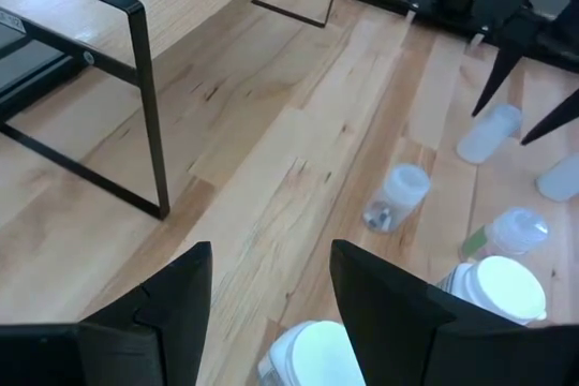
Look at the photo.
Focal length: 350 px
Need to align with the white cap at [504, 287]: what's my horizontal and vertical correction (centimeters)? Return JSON. Use signs: + is right and down.
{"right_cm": 14.6, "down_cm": 6.5}
Is the bottle at [405, 186] less than 10 cm from the gripper's fingertips? Return JSON.
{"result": false}
What forward advance puts the fingertips level with the white cap at [504, 287] (centimeters)? Return JSON.
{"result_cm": 7.7}
